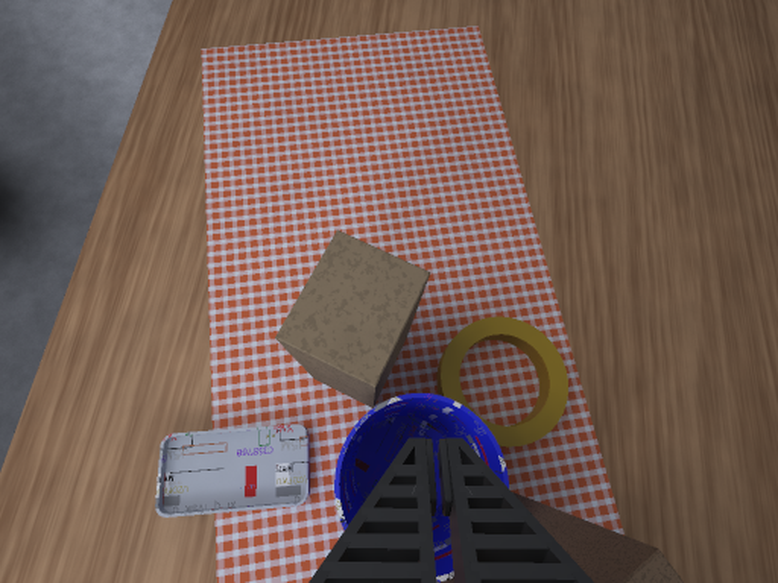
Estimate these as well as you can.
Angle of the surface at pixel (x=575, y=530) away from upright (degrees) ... 0
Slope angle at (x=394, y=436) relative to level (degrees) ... 0
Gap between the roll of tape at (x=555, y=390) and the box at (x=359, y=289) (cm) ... 3.5
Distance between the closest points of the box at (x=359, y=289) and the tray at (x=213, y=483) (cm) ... 3.8
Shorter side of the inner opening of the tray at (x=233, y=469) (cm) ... 5.7
